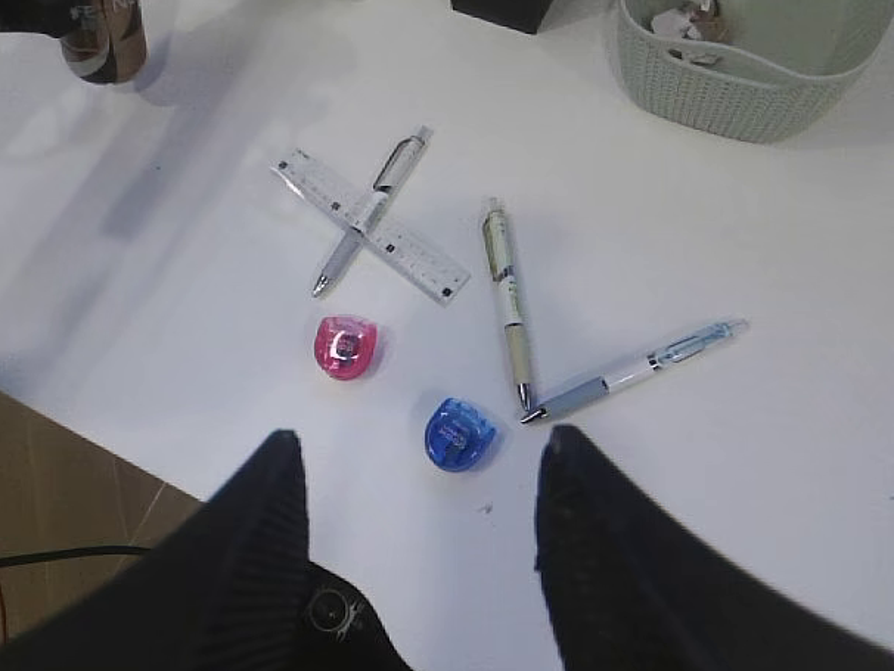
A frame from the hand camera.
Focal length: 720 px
(1) After a pan to centre the ruler at (312, 180) that goes twice as far as needed, on which side of centre does the ruler at (312, 180) end up, left or right?
Solution: right
(2) Turn this picture upside down. Is the ruler at (312, 180) then on the right or left of the blue pencil sharpener at (459, 434)?
Solution: right
